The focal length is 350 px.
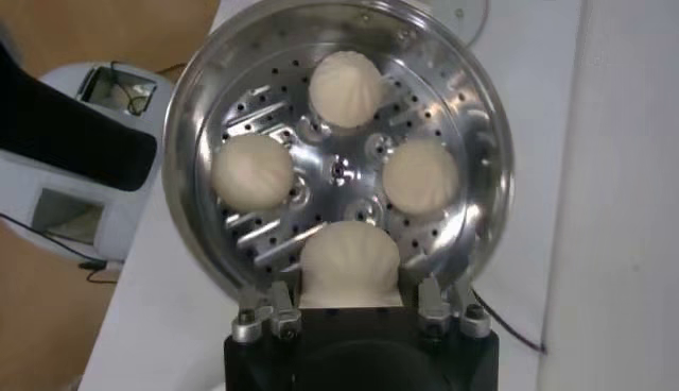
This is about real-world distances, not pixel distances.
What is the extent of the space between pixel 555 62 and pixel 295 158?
1.673 feet

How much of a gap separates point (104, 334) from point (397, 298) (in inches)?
16.33

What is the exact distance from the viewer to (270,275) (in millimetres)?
337

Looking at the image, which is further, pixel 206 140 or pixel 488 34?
pixel 488 34

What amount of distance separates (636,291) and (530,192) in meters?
0.193

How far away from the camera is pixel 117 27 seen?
1.276 metres

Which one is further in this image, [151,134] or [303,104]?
[151,134]

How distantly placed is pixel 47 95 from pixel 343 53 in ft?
2.486

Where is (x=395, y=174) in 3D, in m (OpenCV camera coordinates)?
(0.050, -0.025, 0.328)

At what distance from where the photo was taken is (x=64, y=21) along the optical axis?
1254 mm

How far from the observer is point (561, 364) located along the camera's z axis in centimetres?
46.9

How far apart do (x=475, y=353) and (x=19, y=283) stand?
1449 millimetres

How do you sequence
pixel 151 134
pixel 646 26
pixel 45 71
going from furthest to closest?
1. pixel 45 71
2. pixel 151 134
3. pixel 646 26

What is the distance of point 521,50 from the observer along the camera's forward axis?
0.585m

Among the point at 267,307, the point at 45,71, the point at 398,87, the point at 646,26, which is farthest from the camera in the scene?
the point at 45,71

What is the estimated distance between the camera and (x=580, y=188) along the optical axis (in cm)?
52.6

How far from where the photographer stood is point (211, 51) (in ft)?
0.971

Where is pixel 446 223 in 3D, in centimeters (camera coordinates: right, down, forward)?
(10.5, 2.2, 35.3)

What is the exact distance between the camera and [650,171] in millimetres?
415

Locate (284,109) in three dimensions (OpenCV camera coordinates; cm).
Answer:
(-5.9, -9.6, 36.4)

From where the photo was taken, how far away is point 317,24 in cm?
34.9

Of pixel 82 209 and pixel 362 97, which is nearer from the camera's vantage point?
pixel 362 97

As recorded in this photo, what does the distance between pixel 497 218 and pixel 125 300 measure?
1.498 feet
